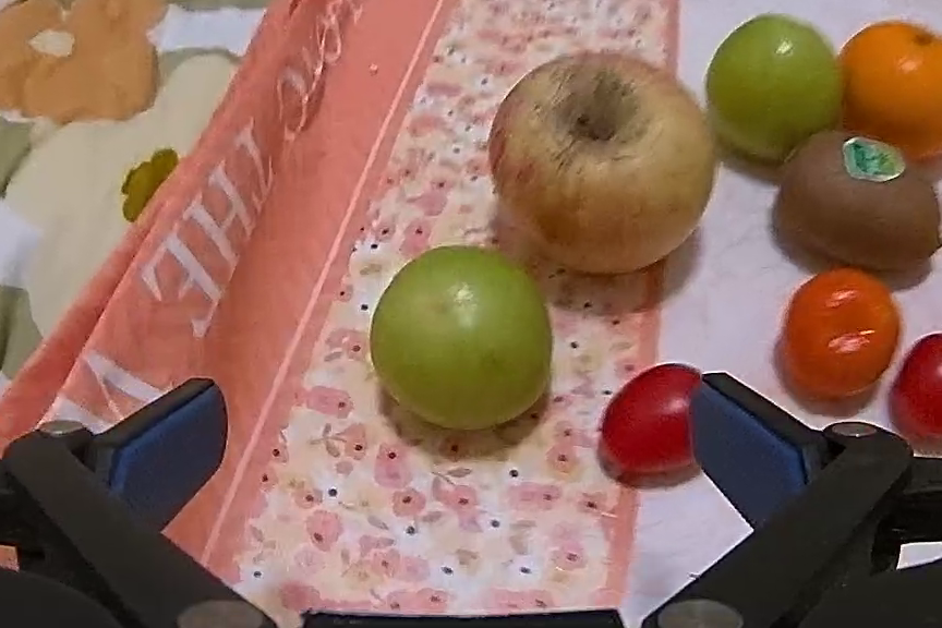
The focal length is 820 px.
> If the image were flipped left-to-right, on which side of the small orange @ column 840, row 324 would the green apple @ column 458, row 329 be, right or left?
right
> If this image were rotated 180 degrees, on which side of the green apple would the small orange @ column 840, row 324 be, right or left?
left
